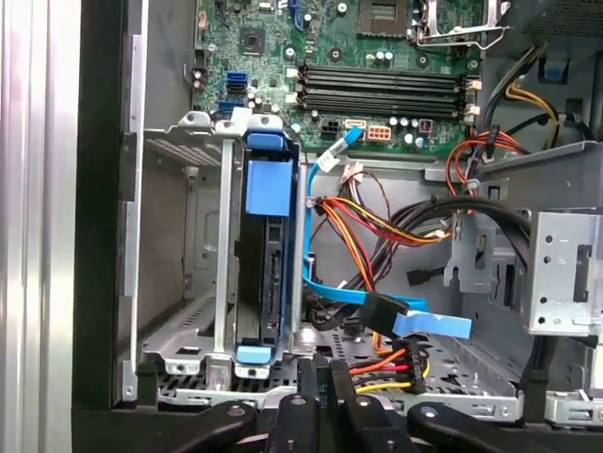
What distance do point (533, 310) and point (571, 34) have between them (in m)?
0.239

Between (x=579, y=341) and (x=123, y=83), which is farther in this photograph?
(x=579, y=341)

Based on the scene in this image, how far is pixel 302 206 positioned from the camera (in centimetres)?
19.5

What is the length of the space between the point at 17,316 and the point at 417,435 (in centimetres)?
38.4

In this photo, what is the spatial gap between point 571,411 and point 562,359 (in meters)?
0.032

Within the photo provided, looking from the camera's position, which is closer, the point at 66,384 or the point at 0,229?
the point at 66,384

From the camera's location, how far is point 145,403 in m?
0.176

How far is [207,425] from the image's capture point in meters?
0.096

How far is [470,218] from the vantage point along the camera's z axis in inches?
11.15

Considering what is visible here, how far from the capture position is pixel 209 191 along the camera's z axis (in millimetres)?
337

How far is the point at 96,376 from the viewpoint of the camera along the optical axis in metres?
0.171

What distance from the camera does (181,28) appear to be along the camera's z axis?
28.9 cm

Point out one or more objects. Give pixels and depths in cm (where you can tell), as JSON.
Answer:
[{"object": "disk", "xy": [267, 274], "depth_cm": 19.0}, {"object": "blue ribbon-like cable", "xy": [414, 322]}]

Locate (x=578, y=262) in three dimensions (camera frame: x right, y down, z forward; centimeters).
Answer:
(13.7, 1.5, 18.2)

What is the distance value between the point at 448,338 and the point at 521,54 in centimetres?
25.2

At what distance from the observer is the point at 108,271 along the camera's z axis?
168 mm

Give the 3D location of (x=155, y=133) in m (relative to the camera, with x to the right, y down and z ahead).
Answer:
(-0.072, -0.048, 0.183)

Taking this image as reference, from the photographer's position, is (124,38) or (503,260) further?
(503,260)
